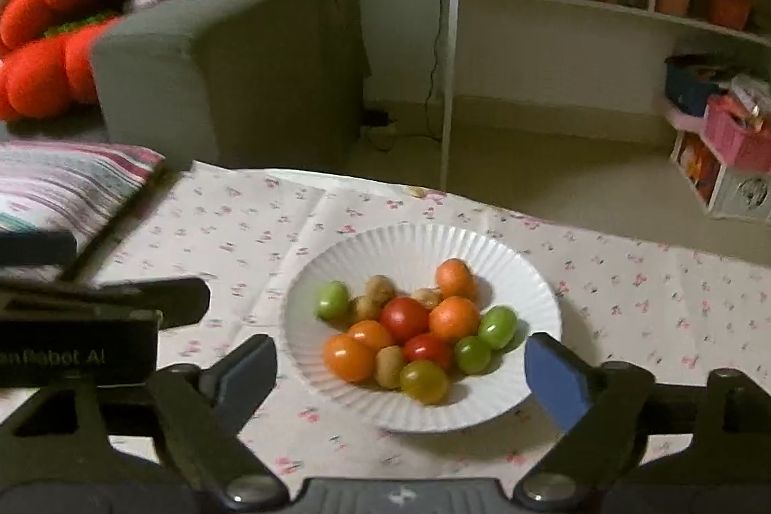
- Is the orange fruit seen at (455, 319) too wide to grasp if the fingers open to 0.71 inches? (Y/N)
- Y.
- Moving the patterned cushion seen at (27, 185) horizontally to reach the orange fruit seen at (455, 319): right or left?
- Right.
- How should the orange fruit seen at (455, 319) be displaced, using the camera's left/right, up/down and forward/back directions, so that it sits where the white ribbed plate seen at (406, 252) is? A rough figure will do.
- Left 1 inch, up 2 inches and forward 3 inches.
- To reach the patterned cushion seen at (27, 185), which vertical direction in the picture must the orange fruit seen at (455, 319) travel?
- Up.
